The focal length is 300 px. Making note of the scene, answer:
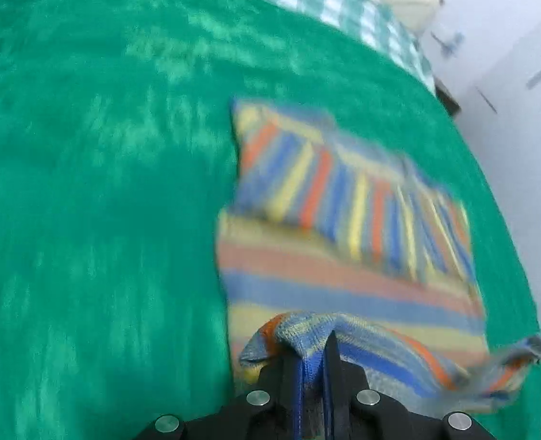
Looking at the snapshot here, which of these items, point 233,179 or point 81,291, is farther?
point 233,179

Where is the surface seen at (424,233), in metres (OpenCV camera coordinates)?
(0.201, 0.014, 0.352)

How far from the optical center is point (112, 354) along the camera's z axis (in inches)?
5.75

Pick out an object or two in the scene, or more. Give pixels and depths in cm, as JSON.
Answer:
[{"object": "green bedspread", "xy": [74, 232], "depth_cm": 17.4}, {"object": "striped blue-orange-yellow knit garment", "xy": [352, 251], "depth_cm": 27.5}]

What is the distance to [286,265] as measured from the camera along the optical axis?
233mm

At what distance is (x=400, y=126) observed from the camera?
1.754 feet

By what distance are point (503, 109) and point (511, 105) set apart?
0.07 meters

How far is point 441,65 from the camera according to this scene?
5.037 ft

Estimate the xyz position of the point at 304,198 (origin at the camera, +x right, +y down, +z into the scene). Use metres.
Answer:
(0.033, -0.021, 0.287)

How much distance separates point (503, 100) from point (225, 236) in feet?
6.42

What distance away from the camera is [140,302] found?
17.2 cm

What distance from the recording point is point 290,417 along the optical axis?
0.204ft

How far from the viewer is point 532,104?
109.2cm

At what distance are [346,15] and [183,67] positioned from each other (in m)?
1.00

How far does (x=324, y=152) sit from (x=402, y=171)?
144 mm

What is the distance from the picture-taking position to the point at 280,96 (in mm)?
383

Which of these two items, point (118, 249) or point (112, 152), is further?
point (112, 152)

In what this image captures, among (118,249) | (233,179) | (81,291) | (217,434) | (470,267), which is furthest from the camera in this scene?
(470,267)
